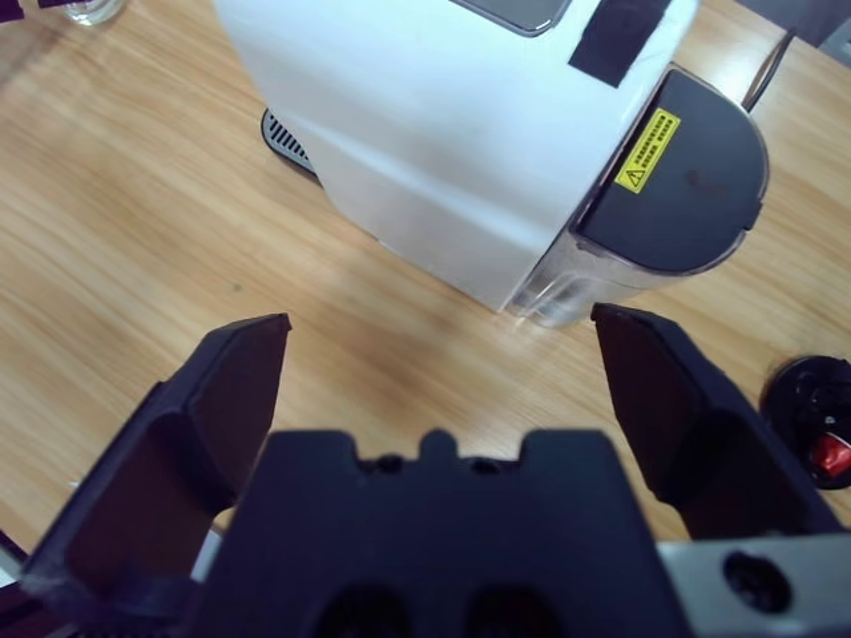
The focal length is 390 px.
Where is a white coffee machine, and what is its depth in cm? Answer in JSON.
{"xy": [439, 120], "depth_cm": 16.7}
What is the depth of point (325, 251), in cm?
35.1
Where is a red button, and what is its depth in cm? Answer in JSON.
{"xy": [833, 455], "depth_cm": 29.1}
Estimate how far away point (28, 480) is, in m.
0.318
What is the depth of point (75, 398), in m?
0.329
